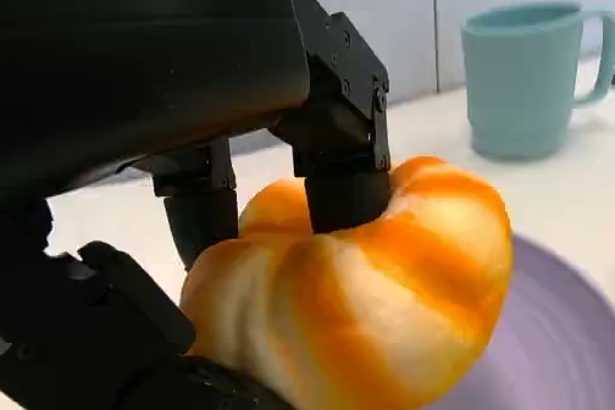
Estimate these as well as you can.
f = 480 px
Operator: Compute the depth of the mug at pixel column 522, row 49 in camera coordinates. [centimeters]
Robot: 30 centimeters
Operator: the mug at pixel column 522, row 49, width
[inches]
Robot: 4 inches
